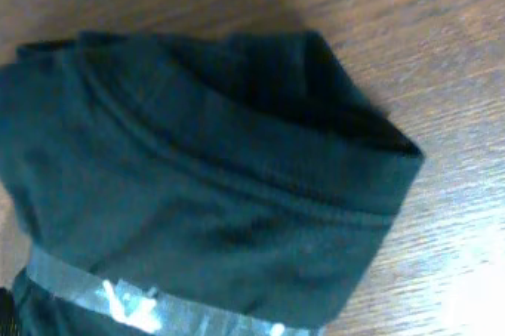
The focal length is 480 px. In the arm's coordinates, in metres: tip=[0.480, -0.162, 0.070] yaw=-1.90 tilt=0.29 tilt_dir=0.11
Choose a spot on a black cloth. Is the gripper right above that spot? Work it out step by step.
Black cloth: pixel (208, 169)
Where the gripper would land: (266, 235)
Gap right in the picture ≈ -0.017 m
Gap up in the picture ≈ 0.019 m
Picture right, in the arm's axes = (cos(yaw), sin(yaw)) = (cos(-1.90), sin(-1.90)) = (-0.323, -0.946)
Picture up, in the arm's axes = (-sin(yaw), cos(yaw)) = (0.946, -0.323)
Move = gap right × picture right + gap up × picture up = -0.017 × (-0.323, -0.946) + 0.019 × (0.946, -0.323) = (0.023, 0.010) m
New position = tip + move = (0.480, -0.162) + (0.023, 0.010) = (0.503, -0.152) m
Length of the move = √(0.023² + 0.010²) = 0.025 m
Lined up (within 0.02 m)? 0.025 ≥ 0.02, so no
